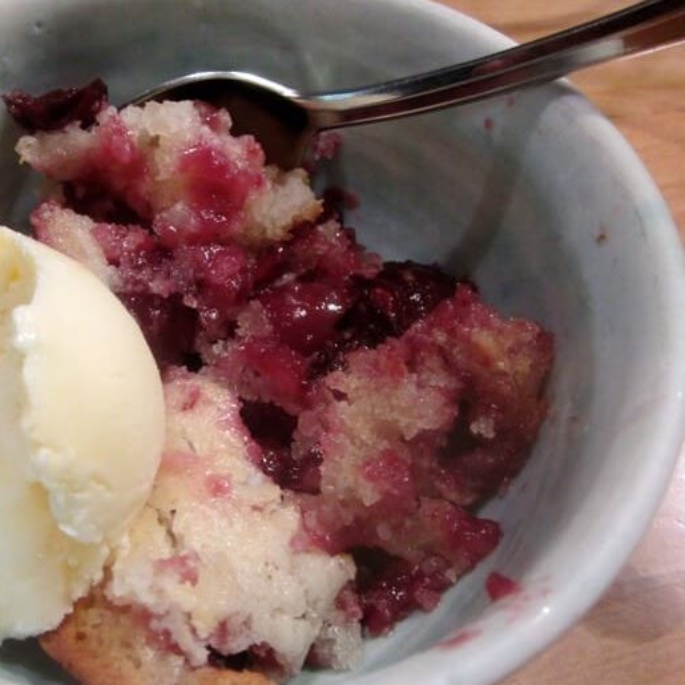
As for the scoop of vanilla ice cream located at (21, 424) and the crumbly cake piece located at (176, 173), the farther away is the crumbly cake piece.
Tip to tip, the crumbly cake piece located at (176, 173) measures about five centimetres.
